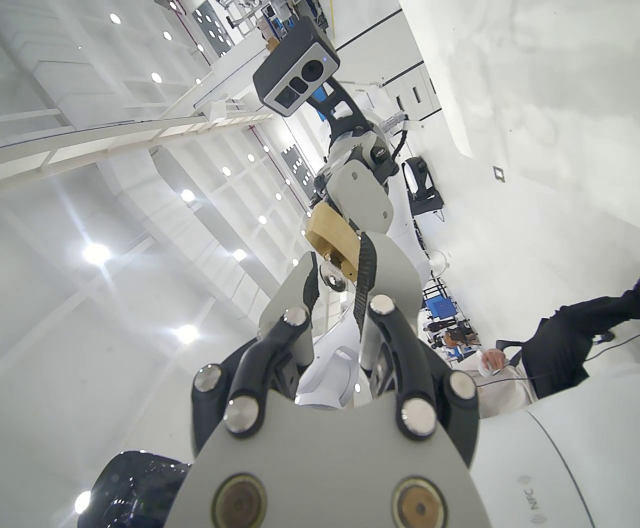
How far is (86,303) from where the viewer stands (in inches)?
89.70

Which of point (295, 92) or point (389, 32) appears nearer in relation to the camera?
point (295, 92)

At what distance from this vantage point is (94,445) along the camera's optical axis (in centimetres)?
190.9

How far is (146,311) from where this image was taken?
2.731 m

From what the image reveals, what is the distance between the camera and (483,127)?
0.353m

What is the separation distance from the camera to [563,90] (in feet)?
0.629

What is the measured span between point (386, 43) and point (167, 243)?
11.090 ft

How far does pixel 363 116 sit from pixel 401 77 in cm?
217.7

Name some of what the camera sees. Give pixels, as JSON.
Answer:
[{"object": "silver key", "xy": [332, 277]}]

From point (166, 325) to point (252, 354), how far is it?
3.516m

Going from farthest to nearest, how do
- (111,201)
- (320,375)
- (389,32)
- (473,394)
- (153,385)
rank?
(111,201) > (153,385) > (389,32) > (320,375) > (473,394)

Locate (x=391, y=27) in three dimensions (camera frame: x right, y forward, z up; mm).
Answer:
(517, 1757, 1727)

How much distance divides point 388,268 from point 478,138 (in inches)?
16.13

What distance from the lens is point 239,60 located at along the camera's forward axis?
13.464 ft

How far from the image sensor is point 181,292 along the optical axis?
3197mm

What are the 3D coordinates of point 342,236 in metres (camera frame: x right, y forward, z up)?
(0.012, 0.149, 0.010)

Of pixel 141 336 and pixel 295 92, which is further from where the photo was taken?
pixel 141 336

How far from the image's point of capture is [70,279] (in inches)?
87.56
